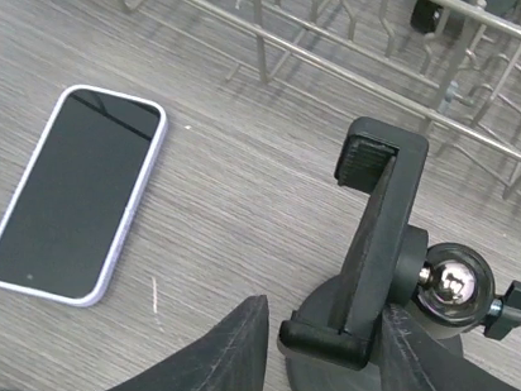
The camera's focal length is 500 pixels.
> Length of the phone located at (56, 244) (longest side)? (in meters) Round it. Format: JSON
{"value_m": 0.15}
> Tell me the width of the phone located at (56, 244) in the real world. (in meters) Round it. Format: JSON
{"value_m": 0.08}
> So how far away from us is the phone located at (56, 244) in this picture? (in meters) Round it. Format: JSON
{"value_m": 0.31}
